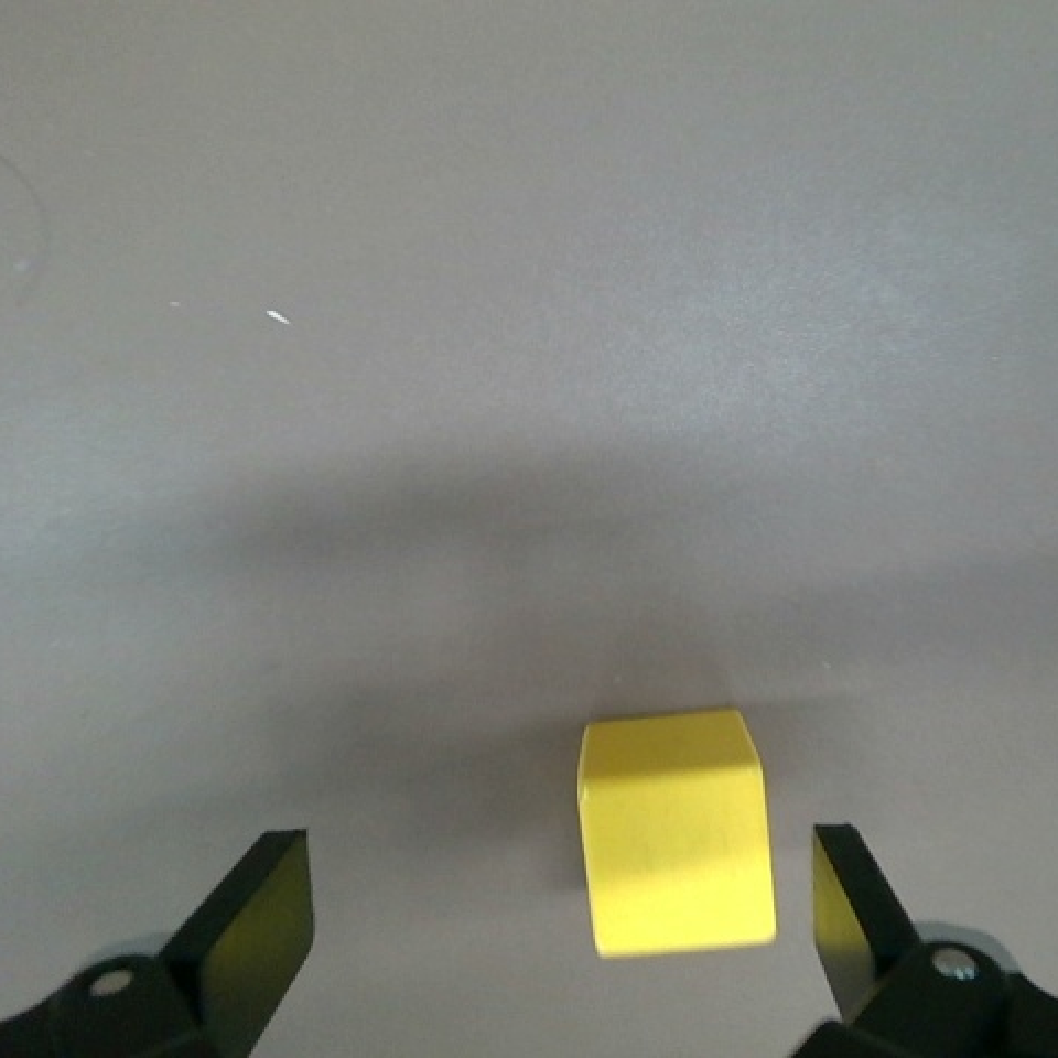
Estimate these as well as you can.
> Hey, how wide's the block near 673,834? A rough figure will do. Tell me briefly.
About 0.05 metres, judging by the image.
